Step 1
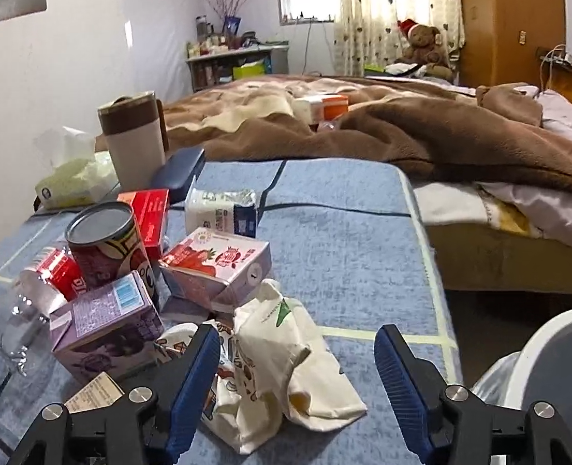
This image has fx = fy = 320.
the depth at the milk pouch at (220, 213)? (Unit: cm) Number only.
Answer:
26.2
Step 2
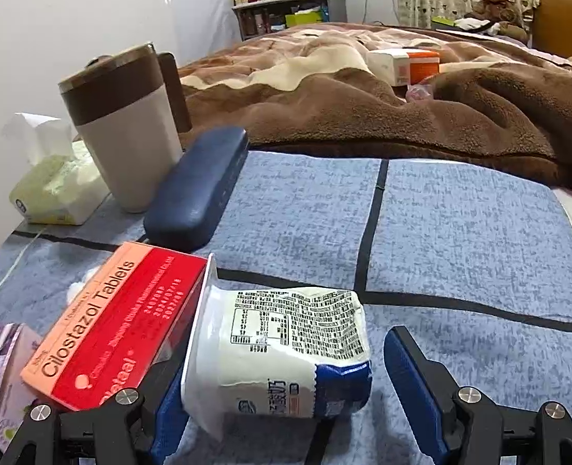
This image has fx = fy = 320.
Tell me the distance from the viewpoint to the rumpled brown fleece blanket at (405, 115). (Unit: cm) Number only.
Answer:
37.7
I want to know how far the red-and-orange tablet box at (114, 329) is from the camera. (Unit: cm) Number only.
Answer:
12.8
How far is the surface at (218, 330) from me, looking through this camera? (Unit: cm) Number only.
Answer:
9.9
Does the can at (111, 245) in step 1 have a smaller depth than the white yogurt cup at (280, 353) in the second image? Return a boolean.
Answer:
False
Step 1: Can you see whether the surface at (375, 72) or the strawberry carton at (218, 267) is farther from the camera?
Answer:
surface at (375, 72)
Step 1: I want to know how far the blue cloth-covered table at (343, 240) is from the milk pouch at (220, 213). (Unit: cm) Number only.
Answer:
11.0
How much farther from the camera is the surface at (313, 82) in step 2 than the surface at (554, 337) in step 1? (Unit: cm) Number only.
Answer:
32.4
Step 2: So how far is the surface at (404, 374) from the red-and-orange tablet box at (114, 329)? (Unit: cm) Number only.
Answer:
12.4
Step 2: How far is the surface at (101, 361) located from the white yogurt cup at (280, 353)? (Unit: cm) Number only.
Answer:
8.3
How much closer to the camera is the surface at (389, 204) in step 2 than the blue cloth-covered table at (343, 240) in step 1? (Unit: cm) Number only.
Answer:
6.9
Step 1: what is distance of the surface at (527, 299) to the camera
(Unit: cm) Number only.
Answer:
76.6
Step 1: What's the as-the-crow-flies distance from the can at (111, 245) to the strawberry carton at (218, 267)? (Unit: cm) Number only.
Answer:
7.3
